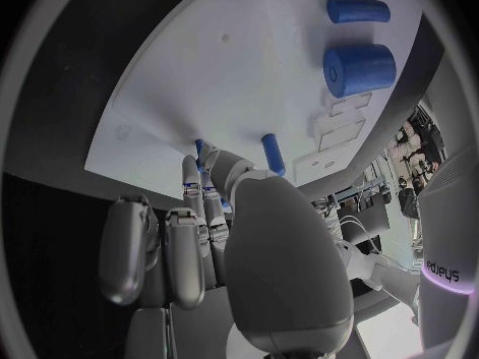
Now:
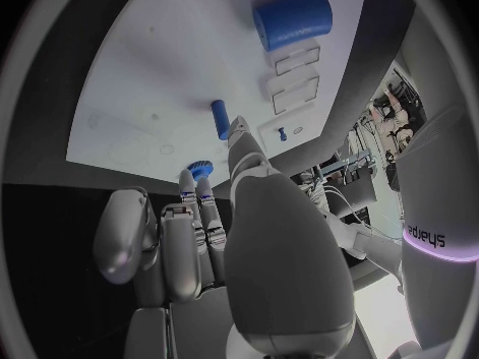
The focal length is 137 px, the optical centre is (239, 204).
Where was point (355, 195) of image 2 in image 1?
[369, 222]
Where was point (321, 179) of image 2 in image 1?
[336, 205]
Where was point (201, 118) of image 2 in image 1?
[249, 150]
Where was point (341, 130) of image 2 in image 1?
[364, 162]
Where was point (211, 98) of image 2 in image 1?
[264, 131]
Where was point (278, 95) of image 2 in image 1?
[326, 135]
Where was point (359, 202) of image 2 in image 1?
[372, 230]
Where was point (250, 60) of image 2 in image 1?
[308, 98]
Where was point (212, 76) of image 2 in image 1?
[270, 109]
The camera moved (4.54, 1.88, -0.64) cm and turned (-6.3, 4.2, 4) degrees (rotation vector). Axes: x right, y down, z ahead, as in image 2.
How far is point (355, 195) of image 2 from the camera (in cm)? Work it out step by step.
Match in image 1: (369, 222)
Lens distortion: too large to triangulate
Depth: about 114.1 cm
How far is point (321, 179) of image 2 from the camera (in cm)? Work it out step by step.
Match in image 1: (336, 205)
Lens distortion: too large to triangulate
Depth: about 119.6 cm
